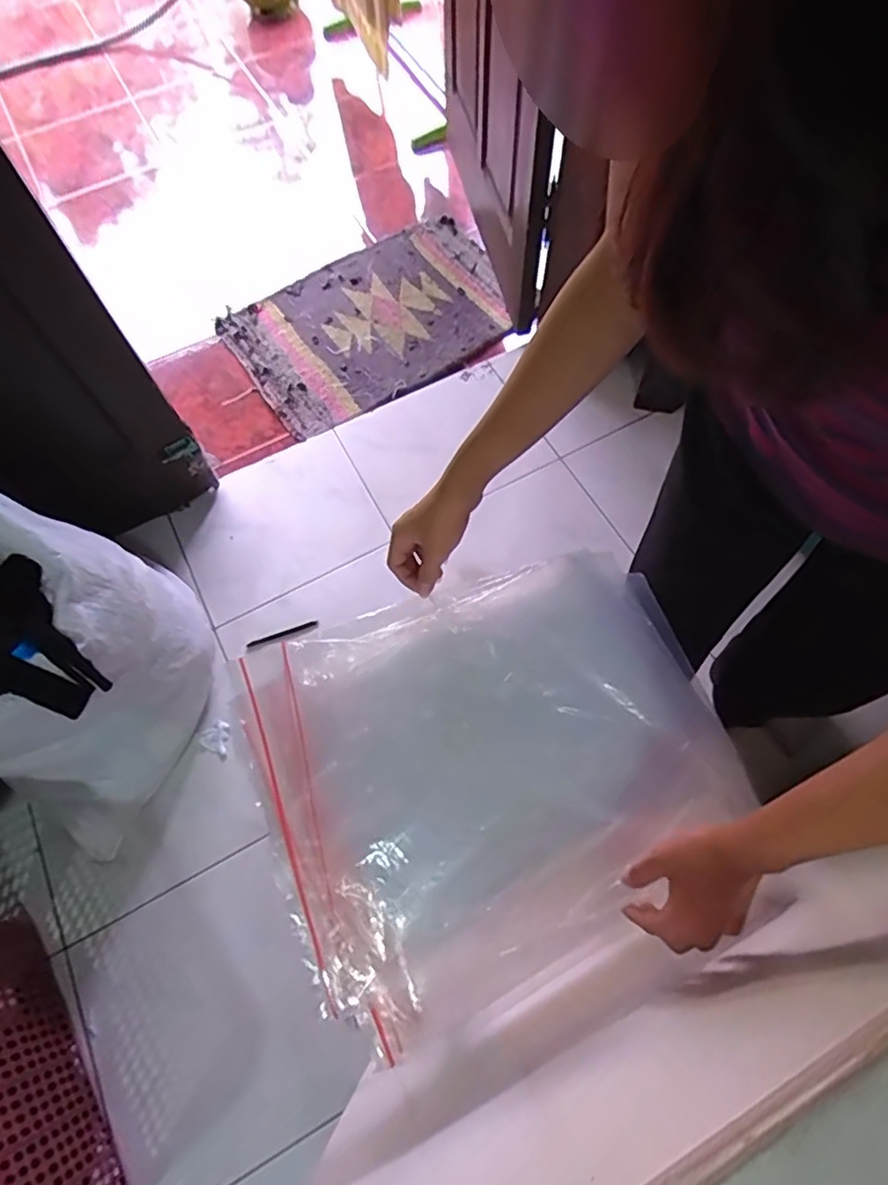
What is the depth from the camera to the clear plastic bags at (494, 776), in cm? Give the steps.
Opposite edges: (283, 881), (728, 735)
Actual span parallel to the image plane ≈ 40.7 cm
Apparent span = sqrt((728 - 283)^2 + (881 - 735)^2) = 468 px
Focal length ≈ 610 px
Distance from the camera = focal length * actual span / apparent span = 610 * 40.7 / 468 = 53.0 cm
